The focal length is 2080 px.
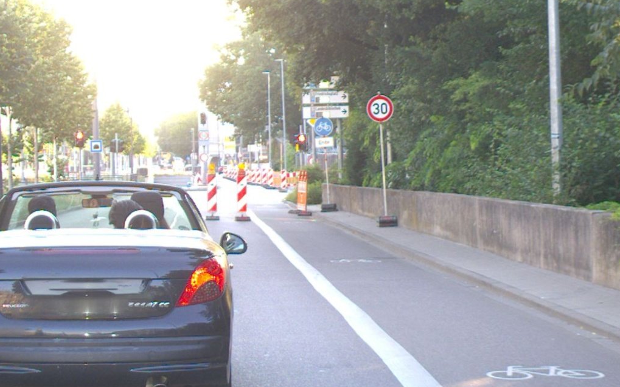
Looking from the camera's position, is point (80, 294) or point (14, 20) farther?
point (14, 20)

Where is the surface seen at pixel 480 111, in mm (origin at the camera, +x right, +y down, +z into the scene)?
(3397, -1626, 41504)

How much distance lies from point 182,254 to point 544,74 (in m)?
23.2

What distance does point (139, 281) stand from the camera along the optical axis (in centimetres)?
1137

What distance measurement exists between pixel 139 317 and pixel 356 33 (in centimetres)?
4993

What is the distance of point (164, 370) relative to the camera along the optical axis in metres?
11.3

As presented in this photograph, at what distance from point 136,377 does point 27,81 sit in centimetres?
4700

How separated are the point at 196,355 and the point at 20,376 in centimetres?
96

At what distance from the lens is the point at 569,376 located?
14.5 m

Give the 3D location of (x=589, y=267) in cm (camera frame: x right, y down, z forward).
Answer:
(324, 85, 2418)

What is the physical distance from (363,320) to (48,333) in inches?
338

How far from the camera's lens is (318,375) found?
14.7 m

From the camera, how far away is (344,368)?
15152 millimetres

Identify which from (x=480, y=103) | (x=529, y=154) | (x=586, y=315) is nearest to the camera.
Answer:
(x=586, y=315)

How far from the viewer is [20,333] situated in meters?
11.3

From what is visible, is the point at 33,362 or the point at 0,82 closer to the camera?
the point at 33,362

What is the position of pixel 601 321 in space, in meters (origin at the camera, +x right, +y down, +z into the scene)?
(2.57, 1.12, 18.42)

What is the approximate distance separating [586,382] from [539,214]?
1408 cm

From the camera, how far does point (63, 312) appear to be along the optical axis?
11.3 m

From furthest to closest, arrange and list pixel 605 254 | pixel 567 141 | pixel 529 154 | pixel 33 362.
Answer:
pixel 529 154, pixel 567 141, pixel 605 254, pixel 33 362

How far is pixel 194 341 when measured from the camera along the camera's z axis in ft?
37.3

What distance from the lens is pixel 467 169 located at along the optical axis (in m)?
39.5

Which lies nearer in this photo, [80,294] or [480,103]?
[80,294]
